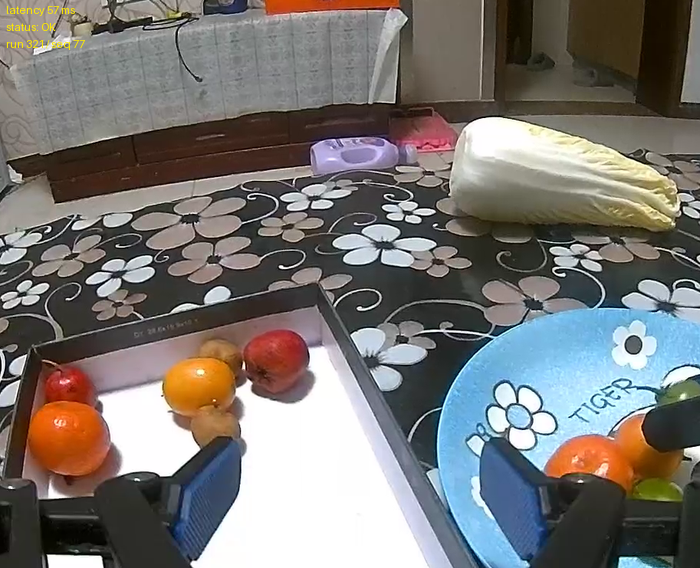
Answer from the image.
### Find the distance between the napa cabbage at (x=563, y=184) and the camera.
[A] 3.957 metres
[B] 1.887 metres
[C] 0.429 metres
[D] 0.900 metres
C

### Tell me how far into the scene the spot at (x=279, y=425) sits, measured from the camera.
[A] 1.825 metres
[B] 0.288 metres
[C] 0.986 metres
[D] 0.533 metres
B

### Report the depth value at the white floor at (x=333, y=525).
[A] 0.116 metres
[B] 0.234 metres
B

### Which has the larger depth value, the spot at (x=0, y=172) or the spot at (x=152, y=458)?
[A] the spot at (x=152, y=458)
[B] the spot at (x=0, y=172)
B

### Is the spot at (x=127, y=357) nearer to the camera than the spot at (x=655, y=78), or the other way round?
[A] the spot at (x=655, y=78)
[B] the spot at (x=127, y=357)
B

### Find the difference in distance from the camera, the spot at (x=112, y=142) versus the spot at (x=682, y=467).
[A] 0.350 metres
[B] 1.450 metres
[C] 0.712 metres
B

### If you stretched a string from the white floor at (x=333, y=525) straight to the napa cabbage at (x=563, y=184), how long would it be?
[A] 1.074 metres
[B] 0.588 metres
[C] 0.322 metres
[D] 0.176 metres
C

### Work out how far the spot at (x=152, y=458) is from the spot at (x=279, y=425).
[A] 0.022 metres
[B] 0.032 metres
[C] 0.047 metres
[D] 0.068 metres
D

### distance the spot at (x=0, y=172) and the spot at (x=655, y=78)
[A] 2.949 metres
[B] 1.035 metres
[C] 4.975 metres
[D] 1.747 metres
A

